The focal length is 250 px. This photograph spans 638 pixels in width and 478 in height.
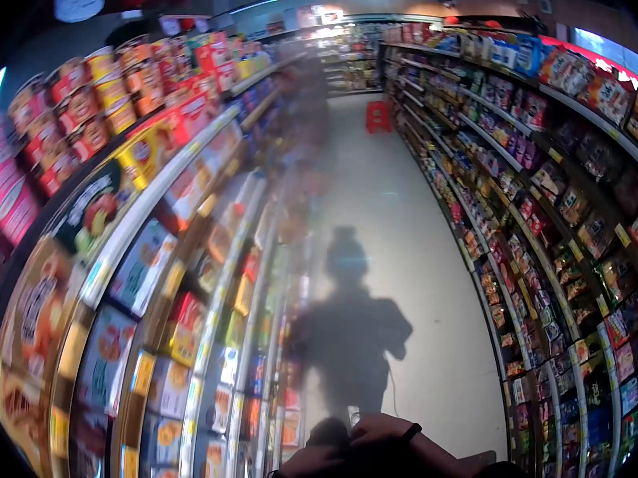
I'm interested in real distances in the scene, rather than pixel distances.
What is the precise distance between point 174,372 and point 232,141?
31.27 inches

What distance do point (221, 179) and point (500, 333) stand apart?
1742 millimetres

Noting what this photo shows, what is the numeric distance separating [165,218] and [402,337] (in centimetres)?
215.9

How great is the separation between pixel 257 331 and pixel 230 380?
299 millimetres

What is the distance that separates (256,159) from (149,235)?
71.4cm

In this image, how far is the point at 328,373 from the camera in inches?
58.74

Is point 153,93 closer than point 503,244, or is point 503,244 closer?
point 153,93

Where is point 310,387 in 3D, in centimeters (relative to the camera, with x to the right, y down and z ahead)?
(-5.8, 92.2, 132.6)

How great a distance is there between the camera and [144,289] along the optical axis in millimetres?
424

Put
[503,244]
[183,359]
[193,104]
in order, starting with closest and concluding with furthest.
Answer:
[183,359] < [193,104] < [503,244]

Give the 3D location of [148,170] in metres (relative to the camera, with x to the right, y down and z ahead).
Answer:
(-0.389, -0.155, 0.441)

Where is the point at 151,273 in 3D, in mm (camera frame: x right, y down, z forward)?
(-376, 77, 453)

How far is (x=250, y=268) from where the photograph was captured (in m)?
0.977

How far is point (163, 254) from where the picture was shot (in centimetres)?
50.2

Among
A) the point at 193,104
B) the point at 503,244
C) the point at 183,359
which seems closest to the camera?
the point at 183,359

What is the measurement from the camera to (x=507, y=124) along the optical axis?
3.266 feet

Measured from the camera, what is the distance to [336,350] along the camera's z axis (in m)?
1.612

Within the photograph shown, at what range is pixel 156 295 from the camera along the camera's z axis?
0.450 meters

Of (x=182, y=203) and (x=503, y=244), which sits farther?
(x=503, y=244)

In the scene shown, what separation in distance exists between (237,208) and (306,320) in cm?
89.0

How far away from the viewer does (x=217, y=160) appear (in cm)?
73.8

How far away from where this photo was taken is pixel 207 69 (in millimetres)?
714

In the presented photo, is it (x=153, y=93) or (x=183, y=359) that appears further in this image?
(x=153, y=93)
